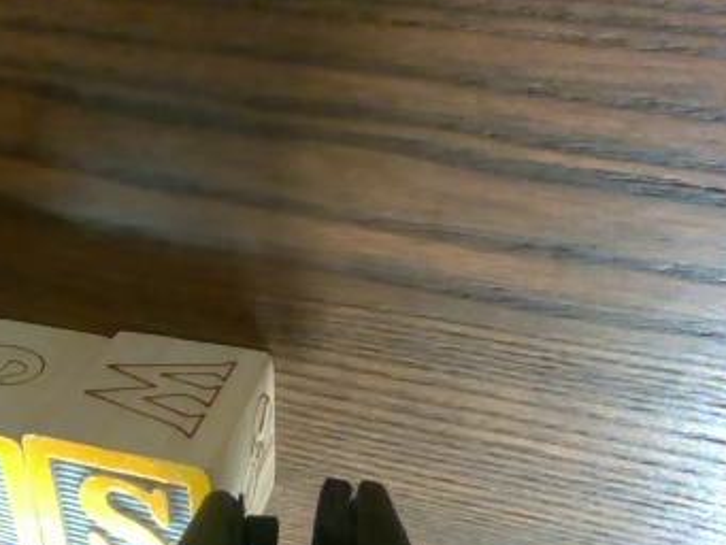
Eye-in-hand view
How far into the scene is the point at column 520, row 365, counting from the camera, in meters? Just the number.
Answer: 0.111
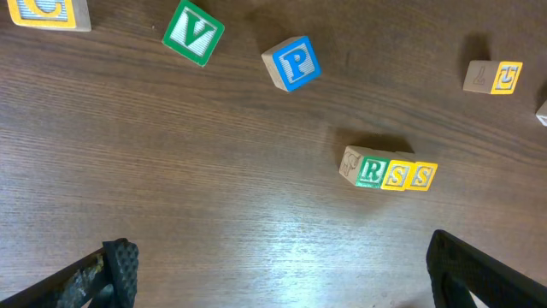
How far into the scene is the point at column 250, row 39, counting from the camera, in meters? Just the number.
Answer: 0.215
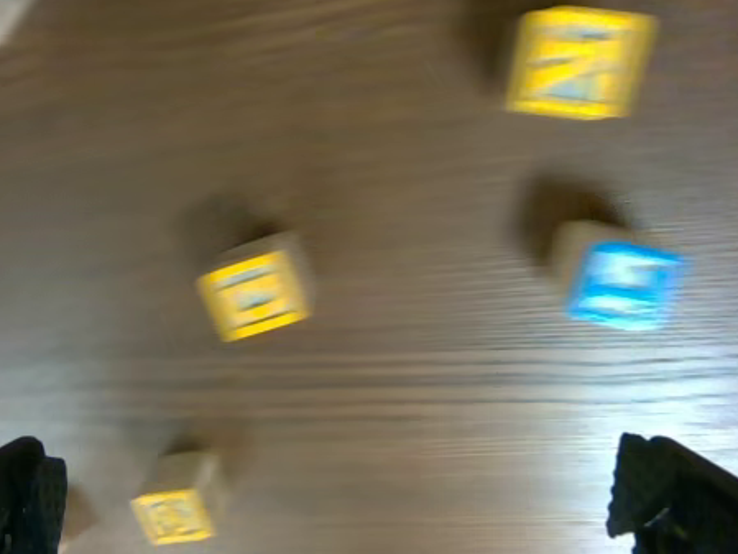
How far into the scene is the point at column 480, row 53, counting from the camera, in meters? Just the number.
Answer: 0.203
